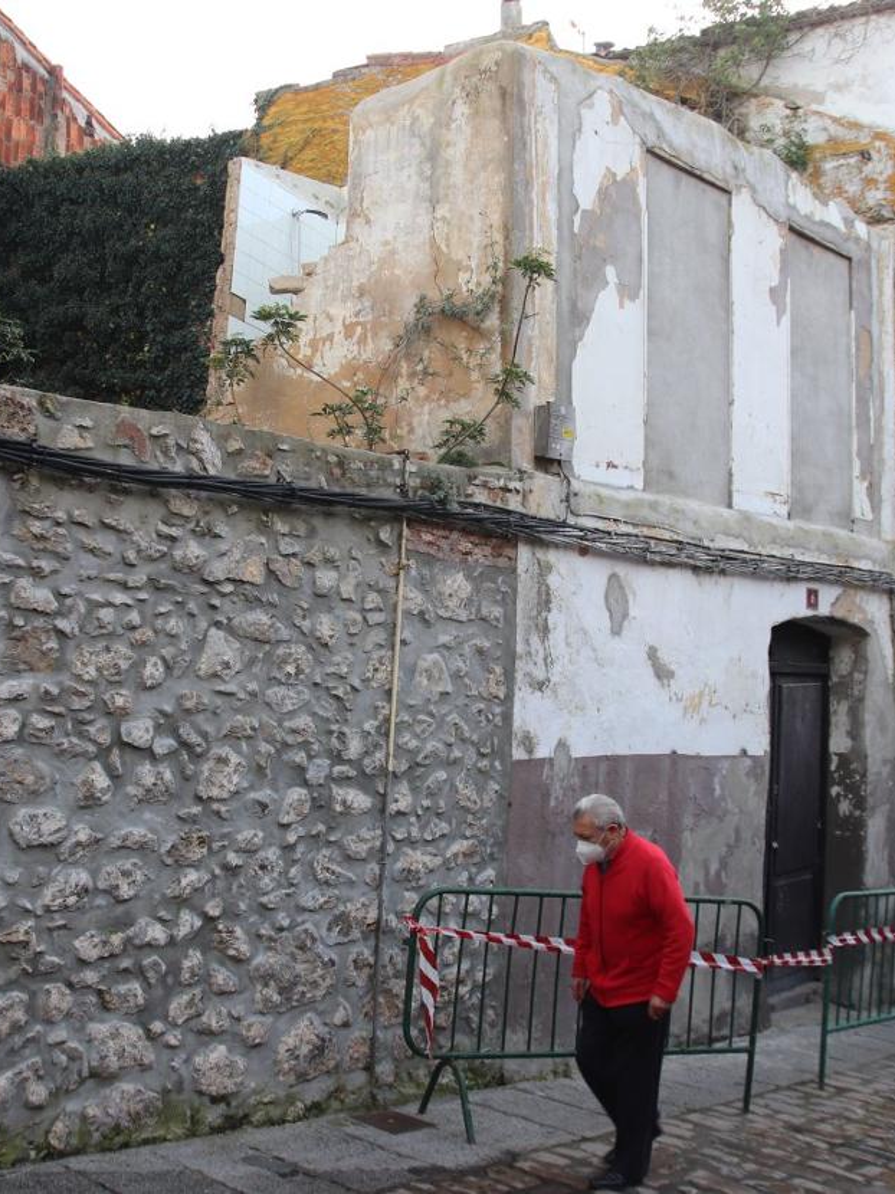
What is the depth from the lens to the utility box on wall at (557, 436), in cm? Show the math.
Edges: (553, 401), (553, 462)
True span across the line of sight ≈ 34.6 cm
Apparent span = 462 - 401 = 61 px
Focal length ≈ 1310 px
Depth = focal length × true span / apparent span = 1310 × 34.6 / 61 = 743.0 cm
